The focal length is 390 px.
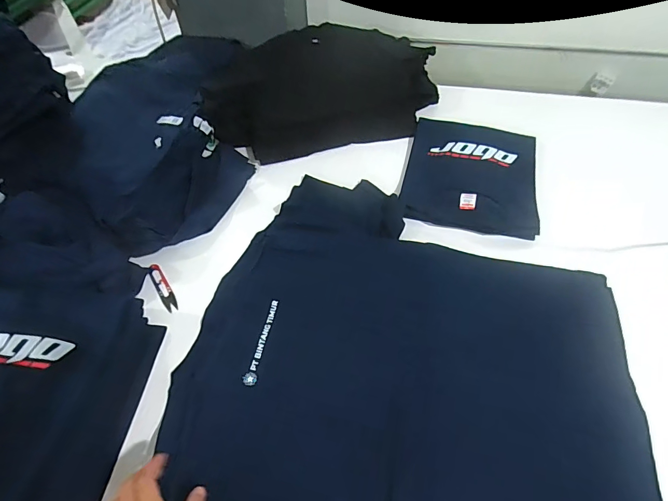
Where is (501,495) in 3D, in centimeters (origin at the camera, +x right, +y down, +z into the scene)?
(24.4, 35.7, 56.6)

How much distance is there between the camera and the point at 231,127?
991mm

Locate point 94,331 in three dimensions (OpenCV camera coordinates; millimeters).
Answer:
(-381, 129, 616)

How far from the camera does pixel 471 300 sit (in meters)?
0.691

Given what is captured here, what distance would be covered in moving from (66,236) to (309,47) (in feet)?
2.372

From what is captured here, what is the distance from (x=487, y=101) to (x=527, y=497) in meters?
0.960

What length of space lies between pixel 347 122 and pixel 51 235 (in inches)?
28.19

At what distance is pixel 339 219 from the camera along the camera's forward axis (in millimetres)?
826

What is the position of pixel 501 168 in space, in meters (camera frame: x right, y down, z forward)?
(0.386, -0.189, 0.893)

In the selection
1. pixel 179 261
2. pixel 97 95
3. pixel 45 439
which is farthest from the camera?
pixel 97 95

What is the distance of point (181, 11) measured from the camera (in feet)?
3.706

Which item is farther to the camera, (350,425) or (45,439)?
(350,425)

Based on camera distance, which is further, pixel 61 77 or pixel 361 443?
pixel 61 77

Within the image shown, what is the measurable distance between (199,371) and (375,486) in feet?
1.088

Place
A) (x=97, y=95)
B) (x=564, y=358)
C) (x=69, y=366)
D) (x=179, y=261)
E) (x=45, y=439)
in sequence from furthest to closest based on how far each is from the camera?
1. (x=97, y=95)
2. (x=179, y=261)
3. (x=564, y=358)
4. (x=69, y=366)
5. (x=45, y=439)

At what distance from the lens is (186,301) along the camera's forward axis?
74.5 centimetres

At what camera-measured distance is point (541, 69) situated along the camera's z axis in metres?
1.221

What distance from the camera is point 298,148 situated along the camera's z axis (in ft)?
3.277

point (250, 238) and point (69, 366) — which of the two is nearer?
point (69, 366)

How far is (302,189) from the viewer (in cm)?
89.7

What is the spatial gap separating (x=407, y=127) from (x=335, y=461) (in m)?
0.817

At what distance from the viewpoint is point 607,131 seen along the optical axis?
3.614 ft

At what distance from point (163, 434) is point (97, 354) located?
0.516 ft
